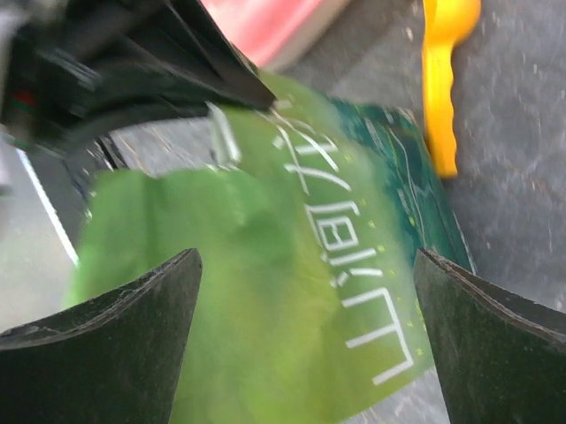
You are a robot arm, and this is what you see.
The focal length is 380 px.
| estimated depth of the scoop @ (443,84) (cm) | 31.9 |
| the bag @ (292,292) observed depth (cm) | 17.3 |
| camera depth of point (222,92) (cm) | 20.4 |
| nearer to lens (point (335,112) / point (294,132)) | point (294,132) |
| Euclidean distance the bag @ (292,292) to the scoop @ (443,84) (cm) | 24.7 |
